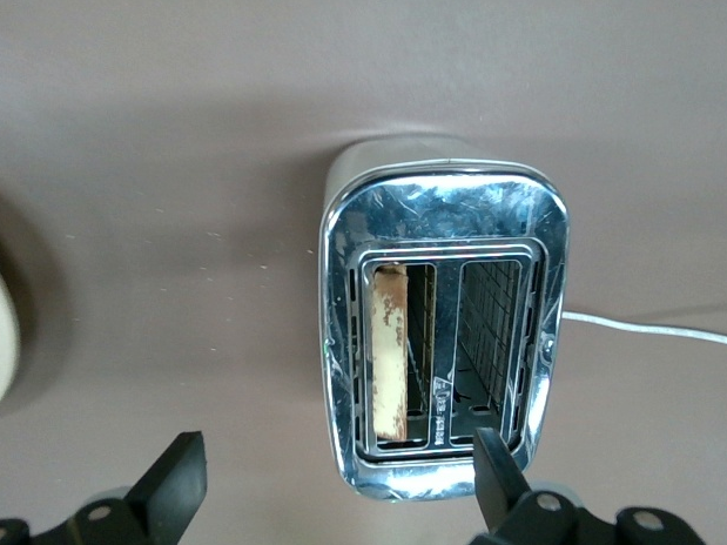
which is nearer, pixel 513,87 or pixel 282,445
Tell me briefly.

Pixel 513,87 sits closer.

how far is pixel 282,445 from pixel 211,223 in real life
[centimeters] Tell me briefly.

27.6 cm or so.

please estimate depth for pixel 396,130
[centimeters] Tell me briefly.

Pixel 396,130 sits about 41.4 cm away.

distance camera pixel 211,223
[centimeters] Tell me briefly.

About 43.4 cm.

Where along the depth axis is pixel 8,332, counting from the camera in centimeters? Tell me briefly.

Maybe 41.9 cm.

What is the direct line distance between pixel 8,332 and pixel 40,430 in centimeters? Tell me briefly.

~15.6 cm

